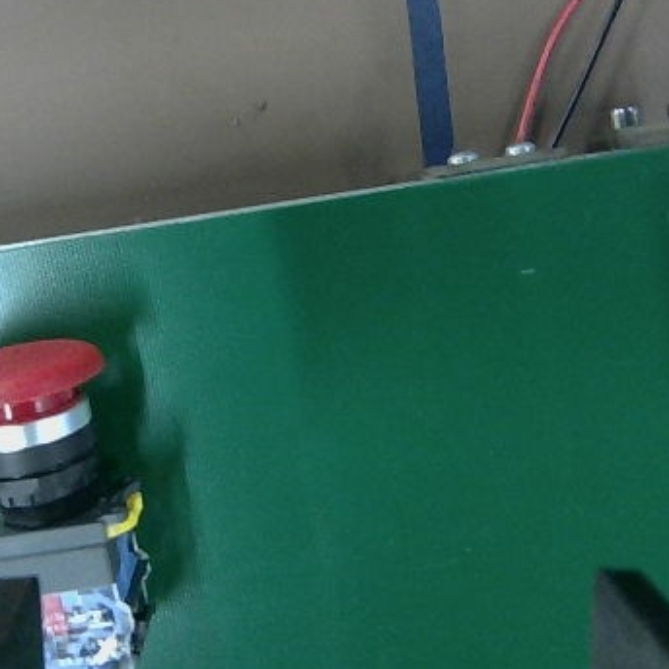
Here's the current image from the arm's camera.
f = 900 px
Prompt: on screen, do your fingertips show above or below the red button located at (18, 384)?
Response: The fingertips appear below the red button located at (18, 384) in the photo.

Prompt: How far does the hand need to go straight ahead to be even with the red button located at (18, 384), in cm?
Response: Something like 5.1 centimetres.

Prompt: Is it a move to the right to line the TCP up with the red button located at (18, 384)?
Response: No.

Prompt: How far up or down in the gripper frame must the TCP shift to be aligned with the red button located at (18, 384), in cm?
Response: Move the gripper 2.6 centimetres up.

